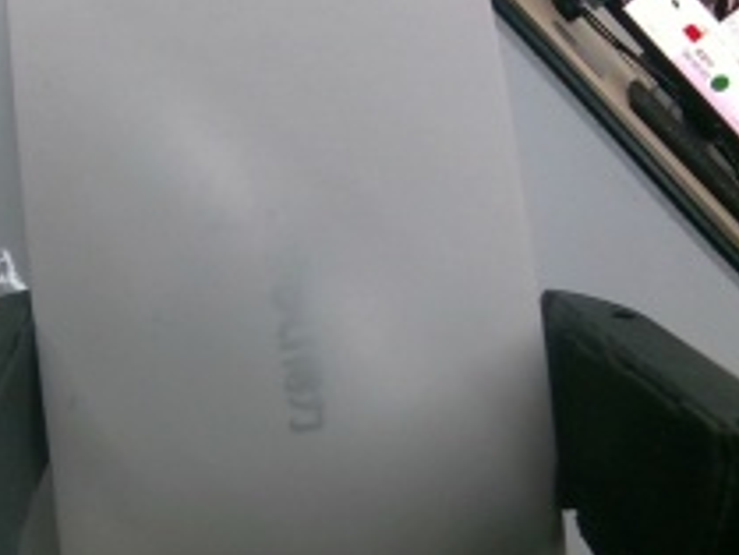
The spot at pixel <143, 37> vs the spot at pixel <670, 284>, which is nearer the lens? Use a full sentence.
When the spot at pixel <143, 37> and the spot at pixel <670, 284> are compared by distance to the camera, the closer is the spot at pixel <143, 37>.
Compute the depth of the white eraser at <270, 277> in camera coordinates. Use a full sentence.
The estimated depth of the white eraser at <270, 277> from the camera is 3.3 inches.
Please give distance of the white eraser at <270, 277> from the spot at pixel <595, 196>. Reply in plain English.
Straight-line distance, the white eraser at <270, 277> to the spot at pixel <595, 196>: 2.6 inches.
